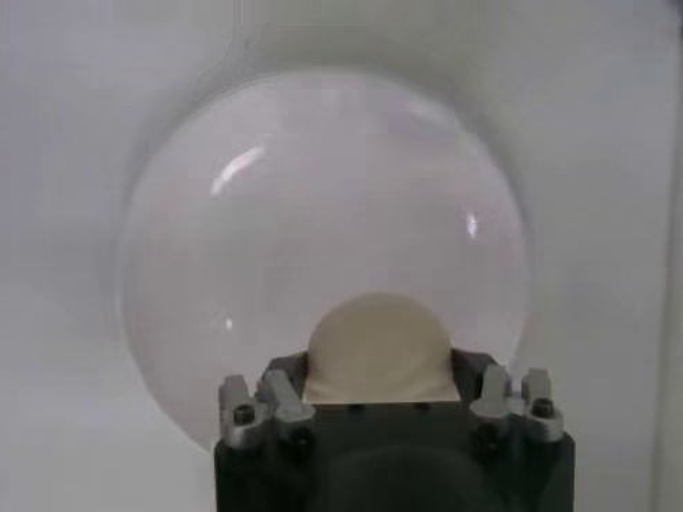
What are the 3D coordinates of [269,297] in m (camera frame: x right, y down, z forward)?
(-0.057, 0.033, 0.367)

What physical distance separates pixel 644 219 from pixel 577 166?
0.271ft

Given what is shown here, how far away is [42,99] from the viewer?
13.82 inches

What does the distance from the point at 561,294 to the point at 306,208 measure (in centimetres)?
23.7

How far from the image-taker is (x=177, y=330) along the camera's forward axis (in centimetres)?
35.3

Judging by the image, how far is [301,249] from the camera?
0.370m

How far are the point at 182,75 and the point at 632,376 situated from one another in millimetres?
468

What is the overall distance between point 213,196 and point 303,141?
0.081 metres

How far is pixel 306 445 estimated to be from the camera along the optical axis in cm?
14.7

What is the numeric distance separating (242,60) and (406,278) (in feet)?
0.712

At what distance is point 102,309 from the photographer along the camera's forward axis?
1.171 ft

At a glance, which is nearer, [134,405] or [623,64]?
[134,405]

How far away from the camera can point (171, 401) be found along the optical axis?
13.74 inches

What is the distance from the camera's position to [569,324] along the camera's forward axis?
15.72 inches

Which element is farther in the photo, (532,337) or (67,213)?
(532,337)

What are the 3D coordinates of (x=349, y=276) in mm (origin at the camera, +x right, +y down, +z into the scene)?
(7, 17, 375)

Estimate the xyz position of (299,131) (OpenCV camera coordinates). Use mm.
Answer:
(-32, -96, 357)

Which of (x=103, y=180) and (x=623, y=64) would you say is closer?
(x=103, y=180)

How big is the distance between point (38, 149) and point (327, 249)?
22.6cm

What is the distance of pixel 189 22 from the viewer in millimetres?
362

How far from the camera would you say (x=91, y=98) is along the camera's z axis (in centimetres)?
35.5
